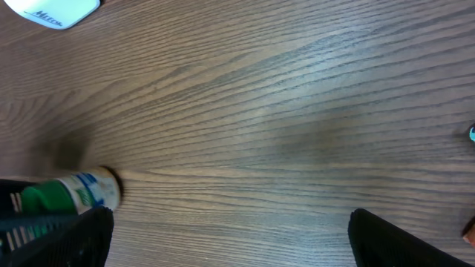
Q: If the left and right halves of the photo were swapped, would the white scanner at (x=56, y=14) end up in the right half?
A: yes
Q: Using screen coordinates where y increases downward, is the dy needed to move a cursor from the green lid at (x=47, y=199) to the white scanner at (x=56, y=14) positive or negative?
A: negative
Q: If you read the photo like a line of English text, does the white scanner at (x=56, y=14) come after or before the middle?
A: before
